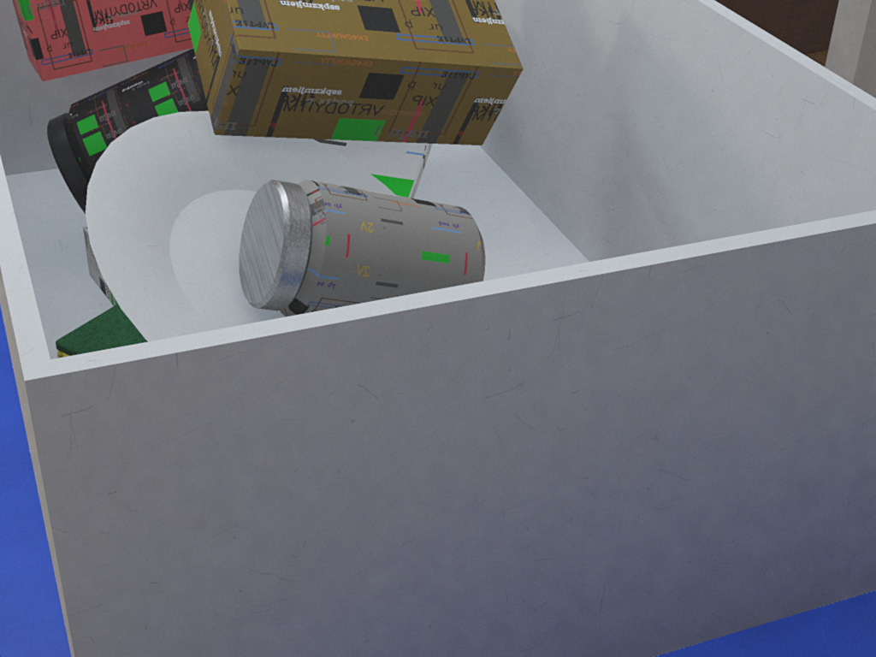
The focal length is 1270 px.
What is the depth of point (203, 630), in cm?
47.6
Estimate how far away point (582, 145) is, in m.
0.871
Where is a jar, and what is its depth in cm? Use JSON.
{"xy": [351, 247], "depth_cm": 62.1}
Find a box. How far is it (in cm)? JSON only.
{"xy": [354, 68], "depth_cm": 69.4}
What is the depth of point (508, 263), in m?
0.887
